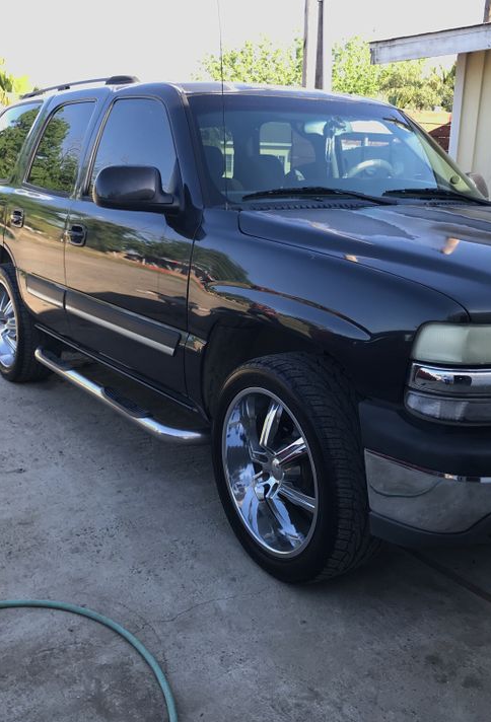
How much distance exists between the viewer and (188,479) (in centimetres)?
393

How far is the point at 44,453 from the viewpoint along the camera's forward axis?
4.17 meters

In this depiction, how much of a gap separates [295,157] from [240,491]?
158 centimetres

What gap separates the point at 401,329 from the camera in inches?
91.6

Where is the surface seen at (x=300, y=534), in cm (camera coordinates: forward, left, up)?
(293, -21, -67)

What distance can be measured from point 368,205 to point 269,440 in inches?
45.5

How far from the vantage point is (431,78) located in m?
64.9

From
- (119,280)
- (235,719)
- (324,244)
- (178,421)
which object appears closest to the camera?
(235,719)

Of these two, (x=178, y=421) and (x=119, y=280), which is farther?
(x=178, y=421)

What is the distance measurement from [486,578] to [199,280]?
1.68 m

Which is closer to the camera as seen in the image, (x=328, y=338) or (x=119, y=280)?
(x=328, y=338)

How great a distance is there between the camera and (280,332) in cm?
287

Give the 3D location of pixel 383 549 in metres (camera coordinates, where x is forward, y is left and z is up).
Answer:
(2.81, -0.51, -0.69)

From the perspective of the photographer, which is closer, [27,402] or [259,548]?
[259,548]

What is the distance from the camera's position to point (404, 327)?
2322 millimetres

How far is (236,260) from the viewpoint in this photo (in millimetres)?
2965

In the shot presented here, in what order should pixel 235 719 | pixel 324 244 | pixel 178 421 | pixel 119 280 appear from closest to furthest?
pixel 235 719
pixel 324 244
pixel 119 280
pixel 178 421

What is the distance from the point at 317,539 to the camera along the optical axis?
2.70 m

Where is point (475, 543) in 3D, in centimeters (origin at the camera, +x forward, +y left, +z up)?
(238, -71, -57)

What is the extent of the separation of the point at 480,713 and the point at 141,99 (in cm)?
309

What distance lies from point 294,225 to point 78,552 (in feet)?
5.29

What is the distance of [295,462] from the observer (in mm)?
2892

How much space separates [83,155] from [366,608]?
2.83m
